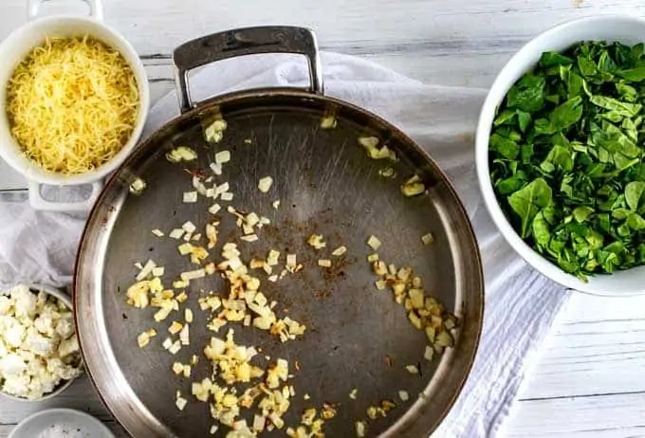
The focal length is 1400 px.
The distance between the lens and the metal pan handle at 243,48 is 99.8 cm.
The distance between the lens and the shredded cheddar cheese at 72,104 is 104.1 cm.
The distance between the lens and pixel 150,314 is 106.4 cm.
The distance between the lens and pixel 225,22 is 110.1 cm.
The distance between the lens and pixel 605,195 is 100.4 cm.
